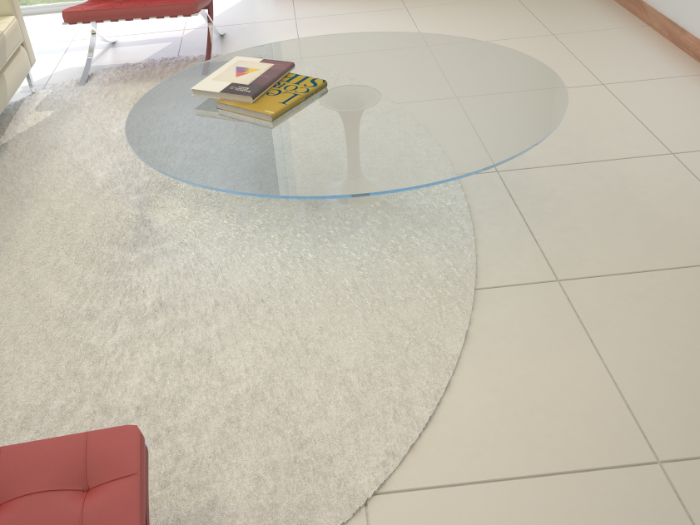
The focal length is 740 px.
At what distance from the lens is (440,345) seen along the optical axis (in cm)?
212

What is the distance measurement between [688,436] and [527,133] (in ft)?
3.19

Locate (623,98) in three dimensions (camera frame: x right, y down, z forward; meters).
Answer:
(1.24, -0.75, 3.36)

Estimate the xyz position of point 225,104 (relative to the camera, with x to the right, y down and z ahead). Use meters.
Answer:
(-0.43, -0.55, 2.53)

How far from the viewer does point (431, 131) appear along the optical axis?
2.33 m

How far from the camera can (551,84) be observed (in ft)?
8.42

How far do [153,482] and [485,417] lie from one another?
84 cm

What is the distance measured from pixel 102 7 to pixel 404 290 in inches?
93.7

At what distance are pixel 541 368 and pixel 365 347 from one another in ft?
1.59

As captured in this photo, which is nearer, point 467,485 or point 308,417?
point 467,485

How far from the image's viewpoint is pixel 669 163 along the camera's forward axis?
2882 mm

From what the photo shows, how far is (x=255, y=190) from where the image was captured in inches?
82.6

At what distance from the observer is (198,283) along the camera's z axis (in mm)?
2413

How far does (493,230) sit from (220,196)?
1.05 meters

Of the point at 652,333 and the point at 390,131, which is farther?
the point at 390,131

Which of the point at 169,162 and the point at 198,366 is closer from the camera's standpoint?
the point at 198,366

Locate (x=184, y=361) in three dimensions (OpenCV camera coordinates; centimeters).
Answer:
(-48, 28, 212)

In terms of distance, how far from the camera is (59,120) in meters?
3.51

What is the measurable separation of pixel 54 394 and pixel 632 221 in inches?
76.6

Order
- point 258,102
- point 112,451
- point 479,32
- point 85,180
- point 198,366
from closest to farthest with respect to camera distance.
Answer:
point 112,451, point 198,366, point 258,102, point 85,180, point 479,32

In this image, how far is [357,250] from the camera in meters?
2.51

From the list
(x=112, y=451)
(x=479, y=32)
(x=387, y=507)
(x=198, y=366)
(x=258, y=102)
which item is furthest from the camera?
(x=479, y=32)

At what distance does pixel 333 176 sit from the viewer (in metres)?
2.14
